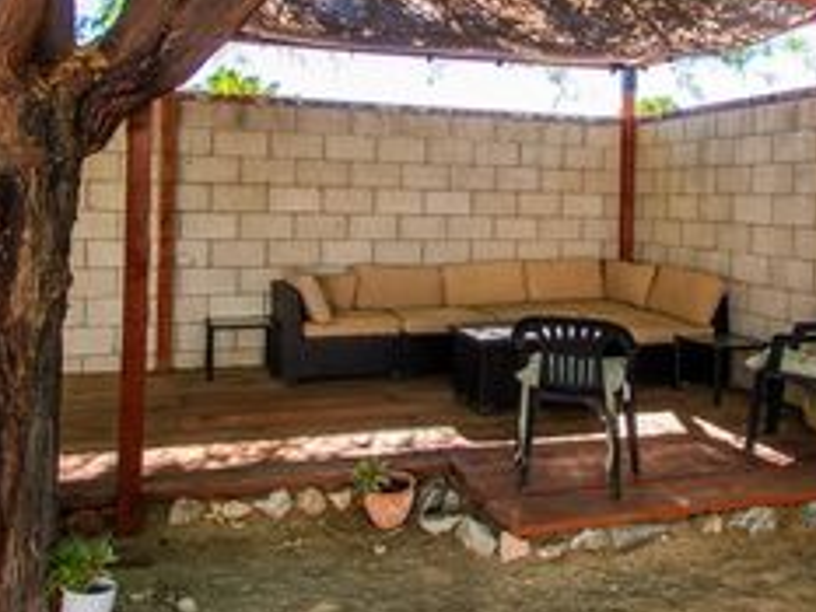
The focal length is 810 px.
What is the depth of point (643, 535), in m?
3.473
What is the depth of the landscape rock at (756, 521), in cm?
363.7
